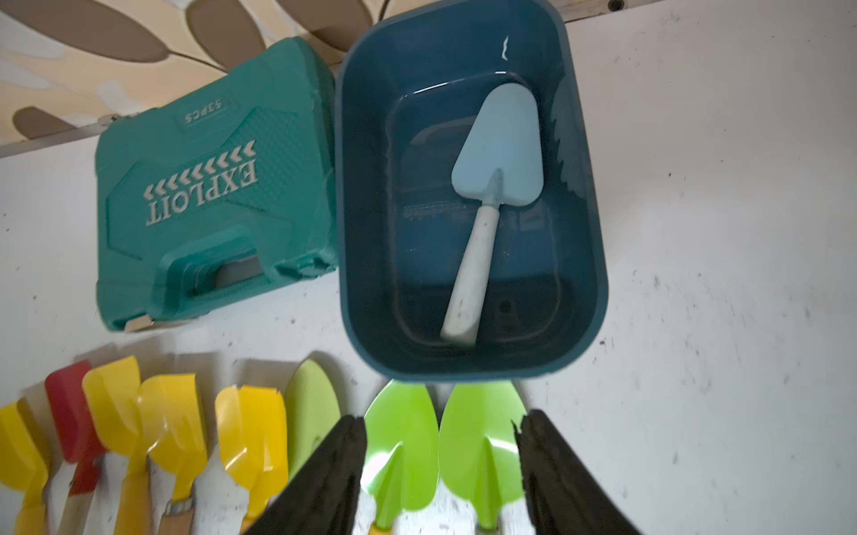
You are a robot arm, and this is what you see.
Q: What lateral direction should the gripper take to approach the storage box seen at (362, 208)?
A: left
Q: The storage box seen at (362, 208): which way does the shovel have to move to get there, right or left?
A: left
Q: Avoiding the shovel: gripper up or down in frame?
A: down
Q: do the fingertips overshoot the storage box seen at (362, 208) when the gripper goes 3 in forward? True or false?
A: False.
